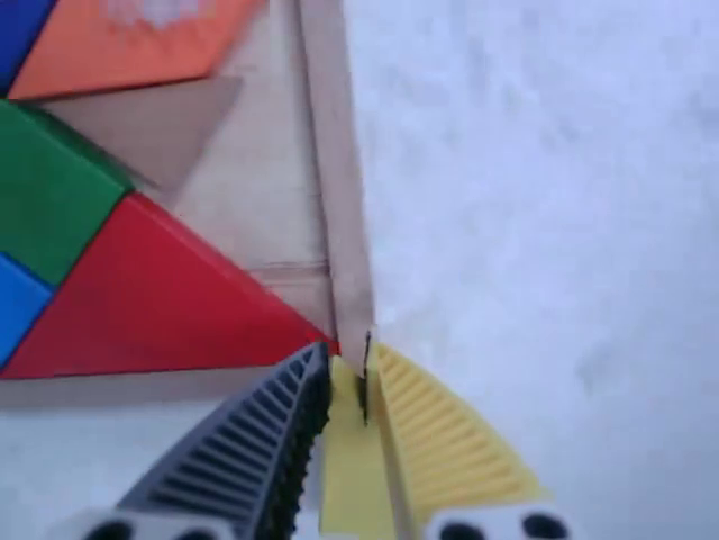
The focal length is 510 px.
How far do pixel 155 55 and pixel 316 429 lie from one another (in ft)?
0.317

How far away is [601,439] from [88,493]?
16.7 centimetres

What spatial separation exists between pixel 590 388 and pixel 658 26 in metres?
0.097

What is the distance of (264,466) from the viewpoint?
8.7 cm

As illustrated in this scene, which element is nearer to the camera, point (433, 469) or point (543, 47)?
point (433, 469)

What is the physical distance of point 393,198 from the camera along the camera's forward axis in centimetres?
13.6

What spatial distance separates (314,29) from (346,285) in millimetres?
65

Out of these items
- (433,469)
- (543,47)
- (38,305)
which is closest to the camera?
(433,469)

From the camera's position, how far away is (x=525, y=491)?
82 millimetres

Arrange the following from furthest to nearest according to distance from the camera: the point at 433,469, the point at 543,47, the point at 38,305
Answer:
the point at 38,305, the point at 543,47, the point at 433,469

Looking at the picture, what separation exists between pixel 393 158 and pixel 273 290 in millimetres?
50

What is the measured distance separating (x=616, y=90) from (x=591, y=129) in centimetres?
1.0

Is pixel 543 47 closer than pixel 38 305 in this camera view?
Yes

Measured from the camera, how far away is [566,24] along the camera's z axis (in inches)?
4.79

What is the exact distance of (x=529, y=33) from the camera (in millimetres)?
123

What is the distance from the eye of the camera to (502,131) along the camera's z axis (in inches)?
5.10

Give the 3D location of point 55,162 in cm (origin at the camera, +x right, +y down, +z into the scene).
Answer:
(-7.9, -2.8, 13.2)

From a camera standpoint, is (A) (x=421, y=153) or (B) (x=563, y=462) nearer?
(A) (x=421, y=153)

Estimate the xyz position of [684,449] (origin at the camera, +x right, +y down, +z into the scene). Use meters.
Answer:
(0.097, 0.053, 0.151)

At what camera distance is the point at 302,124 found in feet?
0.430

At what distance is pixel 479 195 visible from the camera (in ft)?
0.443

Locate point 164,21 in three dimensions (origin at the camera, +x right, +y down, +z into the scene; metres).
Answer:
(-0.046, -0.059, 0.121)

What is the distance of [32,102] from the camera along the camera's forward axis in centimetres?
13.1
